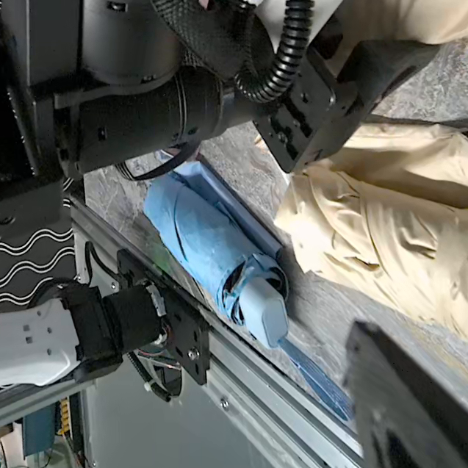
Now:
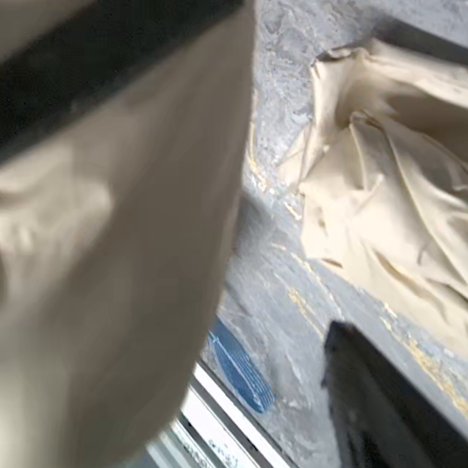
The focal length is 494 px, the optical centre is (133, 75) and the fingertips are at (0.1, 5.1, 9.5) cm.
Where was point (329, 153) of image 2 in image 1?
[284, 198]
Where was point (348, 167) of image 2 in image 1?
[290, 203]
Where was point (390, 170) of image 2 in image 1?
[308, 197]
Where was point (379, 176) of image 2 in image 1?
[302, 203]
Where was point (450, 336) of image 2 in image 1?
[371, 291]
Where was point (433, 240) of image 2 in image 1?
[336, 232]
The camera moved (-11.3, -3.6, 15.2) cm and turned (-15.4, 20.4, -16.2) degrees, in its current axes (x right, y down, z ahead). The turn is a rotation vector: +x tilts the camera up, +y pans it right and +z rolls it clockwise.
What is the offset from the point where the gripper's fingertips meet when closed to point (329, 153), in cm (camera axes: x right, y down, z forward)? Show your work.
In image 1: (284, 198)
Lens distortion: small
Without the rotation = (284, 198) rotated by (15.4, -20.4, 16.2) degrees = (84, 72)
Parallax in x = 84 - 329 = -245 px
Pixels from centre = 84 - 133 = -49 px
Depth = (focal length * move right - pixels from centre * move ahead) / parallax = (494 * (-11.3) - (-49) * 15.2) / (-245) = (-5582.2 - (-744.8)) / (-245) = -4837.4 / (-245) = 19.7 cm
Right of the camera ~ 7.9 cm
Down from the camera ~ 2.9 cm
From the fingertips = (right, down, depth) - fingertips = (7.9, 2.9, 19.7) - (0.1, 5.1, 9.5) = (7.8, -2.2, 10.2) cm
Would closing now pinch that exact spot? no
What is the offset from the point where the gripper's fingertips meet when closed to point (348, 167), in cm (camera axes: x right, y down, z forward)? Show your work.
In image 1: (290, 203)
Lens distortion: small
Without the rotation = (290, 203) rotated by (15.4, -20.4, 16.2) degrees = (88, 77)
Parallax in x = 88 - 348 = -260 px
Pixels from centre = 88 - 133 = -45 px
Depth = (focal length * move right - pixels from centre * move ahead) / parallax = (494 * (-11.3) - (-45) * 15.2) / (-260) = (-5582.2 - (-684)) / (-260) = -4898.2 / (-260) = 18.8 cm
Right of the camera ~ 8.2 cm
Down from the camera ~ 3.3 cm
From the fingertips = (right, down, depth) - fingertips = (8.2, 3.3, 18.8) - (0.1, 5.1, 9.5) = (8.1, -1.8, 9.3) cm
Would closing now pinch that exact spot? no
